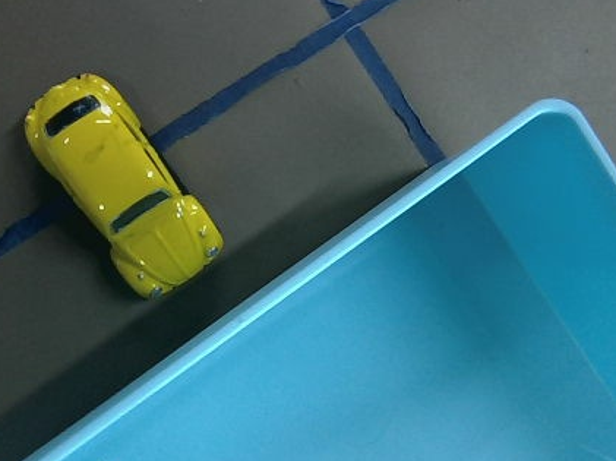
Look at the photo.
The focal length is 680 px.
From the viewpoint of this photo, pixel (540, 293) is 13.8 inches away.
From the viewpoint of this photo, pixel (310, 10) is 13.5 inches away.
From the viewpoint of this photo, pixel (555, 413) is 13.8 inches away.
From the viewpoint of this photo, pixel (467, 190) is 13.6 inches away.
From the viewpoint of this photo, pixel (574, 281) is 12.9 inches away.
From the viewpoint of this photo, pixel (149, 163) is 11.7 inches away.
